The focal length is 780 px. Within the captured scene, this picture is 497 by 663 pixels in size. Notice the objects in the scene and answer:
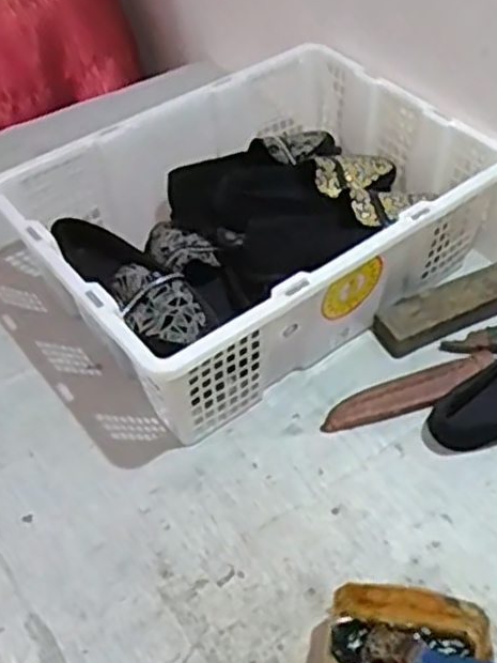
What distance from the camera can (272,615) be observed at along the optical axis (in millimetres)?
685

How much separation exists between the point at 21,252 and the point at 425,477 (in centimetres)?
58.2

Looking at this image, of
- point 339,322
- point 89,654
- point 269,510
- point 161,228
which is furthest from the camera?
point 161,228

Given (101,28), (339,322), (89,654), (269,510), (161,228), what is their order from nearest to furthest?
(89,654)
(269,510)
(339,322)
(161,228)
(101,28)

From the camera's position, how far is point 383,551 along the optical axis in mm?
722

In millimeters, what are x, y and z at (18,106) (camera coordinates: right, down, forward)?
(-390, -383, 1347)

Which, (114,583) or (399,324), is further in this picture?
(399,324)

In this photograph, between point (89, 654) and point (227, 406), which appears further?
point (227, 406)

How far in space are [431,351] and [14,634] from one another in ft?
1.661

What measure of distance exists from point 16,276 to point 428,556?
1.992ft

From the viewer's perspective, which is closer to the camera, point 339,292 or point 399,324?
point 339,292

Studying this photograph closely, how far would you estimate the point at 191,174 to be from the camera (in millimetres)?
953

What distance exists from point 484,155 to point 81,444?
56.3 centimetres

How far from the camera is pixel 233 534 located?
0.736 meters

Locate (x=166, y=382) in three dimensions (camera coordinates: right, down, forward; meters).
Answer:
(-0.071, 0.044, 0.689)

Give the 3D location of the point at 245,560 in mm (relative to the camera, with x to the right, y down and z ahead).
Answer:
(-3, 208, 720)

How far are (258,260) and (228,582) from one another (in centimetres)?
36.7

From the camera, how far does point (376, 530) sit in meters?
0.733

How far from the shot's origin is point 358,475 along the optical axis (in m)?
0.776

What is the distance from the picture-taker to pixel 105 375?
0.882 metres

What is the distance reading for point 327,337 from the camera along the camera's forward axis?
849mm

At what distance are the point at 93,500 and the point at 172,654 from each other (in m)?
0.174

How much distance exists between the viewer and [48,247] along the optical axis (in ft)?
2.594
